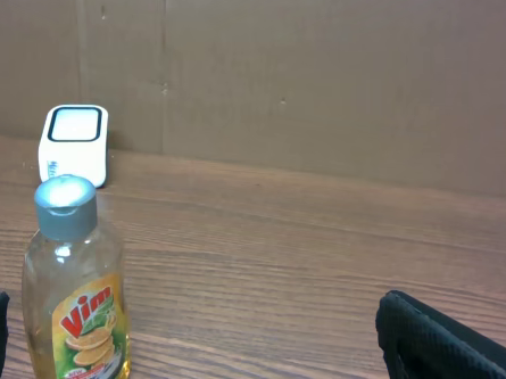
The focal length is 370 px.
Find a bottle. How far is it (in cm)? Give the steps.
Location: (74, 310)
Edges: (23, 279), (122, 276)
Apparent size = sqrt((122 - 23)^2 + (279 - 276)^2) = 99 px
True size ≈ 5.5 cm
Depth = focal length * true size / apparent size = 370 * 5.5 / 99 = 20.6 cm
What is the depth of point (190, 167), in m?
0.611
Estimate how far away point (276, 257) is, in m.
0.411
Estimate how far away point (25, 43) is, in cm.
62.3
